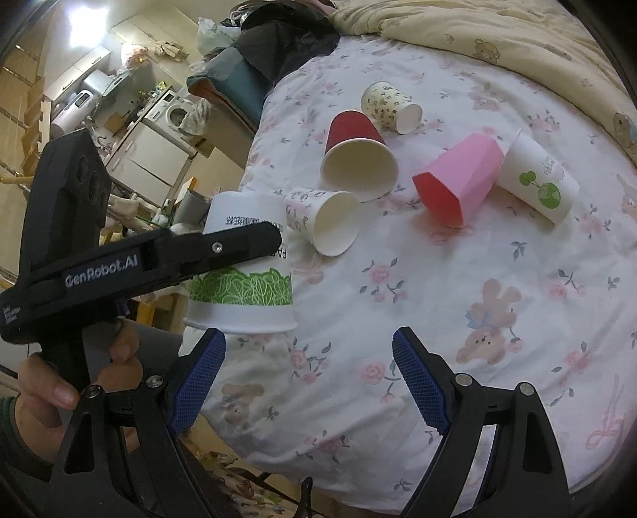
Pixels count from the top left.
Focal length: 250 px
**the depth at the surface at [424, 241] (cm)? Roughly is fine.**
23 cm

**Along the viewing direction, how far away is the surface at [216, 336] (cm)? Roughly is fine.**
10 cm

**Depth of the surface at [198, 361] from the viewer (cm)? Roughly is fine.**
9 cm

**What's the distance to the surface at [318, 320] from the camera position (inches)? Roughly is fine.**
10 in

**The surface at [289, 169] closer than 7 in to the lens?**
nope

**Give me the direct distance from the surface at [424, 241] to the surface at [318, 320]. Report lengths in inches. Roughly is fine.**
5 in

